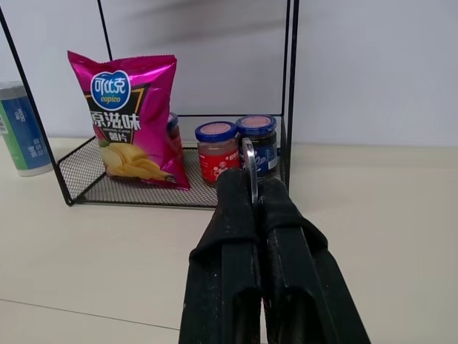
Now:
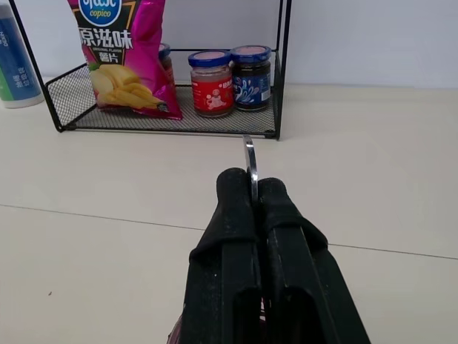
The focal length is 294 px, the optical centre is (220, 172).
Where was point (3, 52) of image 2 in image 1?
[20, 126]
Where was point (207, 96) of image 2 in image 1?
[214, 167]
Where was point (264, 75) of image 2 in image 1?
[270, 146]
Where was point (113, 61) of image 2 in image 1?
[122, 140]
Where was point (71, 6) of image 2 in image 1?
[84, 92]
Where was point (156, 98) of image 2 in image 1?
[163, 172]
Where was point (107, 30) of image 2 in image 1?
[116, 114]
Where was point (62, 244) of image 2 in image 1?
out of view
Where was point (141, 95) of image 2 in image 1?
[149, 168]
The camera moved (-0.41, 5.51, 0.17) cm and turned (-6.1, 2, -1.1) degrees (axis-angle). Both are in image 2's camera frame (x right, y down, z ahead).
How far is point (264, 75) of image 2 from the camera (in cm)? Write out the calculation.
Match in image 1: (270, 146)
Lens distortion: small
With the camera's turn undone = (270, 146) rotated by (6.1, -2, 1.1) degrees = (261, 115)
Parallax in y = 115 - 75 = 40 px
Pixels from centre = 115 - 172 = -57 px
Depth = (focal length · move down - pixels from centre · move ahead) / parallax = (294 · 5.51 - (-57) · 0.17) / 40 = (1619.94 - (-9.69)) / 40 = 1629.63 / 40 = 40.7 cm
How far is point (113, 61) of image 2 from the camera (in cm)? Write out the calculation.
Match in image 1: (122, 140)
Lens distortion: small
With the camera's turn undone = (122, 140) rotated by (6.1, -2, 1.1) degrees = (110, 105)
Parallax in y = 105 - 61 = 44 px
Pixels from centre = 105 - 172 = -67 px
Depth = (focal length · move down - pixels from centre · move ahead) / parallax = (294 · 5.51 - (-67) · 0.17) / 44 = (1619.94 - (-11.39)) / 44 = 1631.33 / 44 = 37.1 cm
